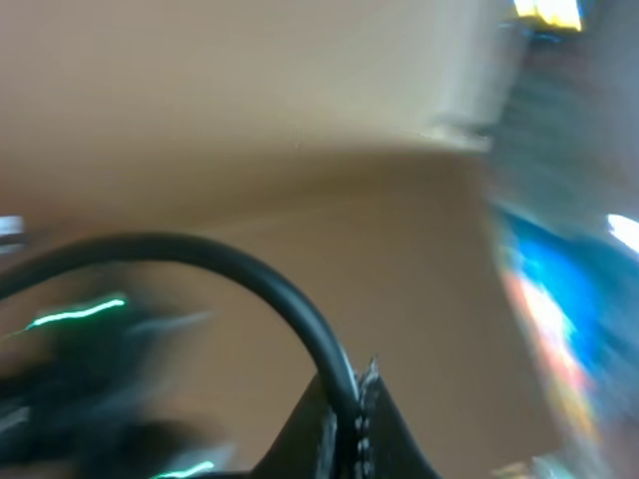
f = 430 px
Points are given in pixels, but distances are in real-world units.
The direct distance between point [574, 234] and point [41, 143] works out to 225.6 centimeters.
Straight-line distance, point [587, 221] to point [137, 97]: 222.9 centimeters.
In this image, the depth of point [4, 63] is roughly 48.7 centimeters.
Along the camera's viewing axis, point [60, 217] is 78.1 centimeters out.
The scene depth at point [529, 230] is 217.8 centimeters.
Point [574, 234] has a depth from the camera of 211.3 centimeters.
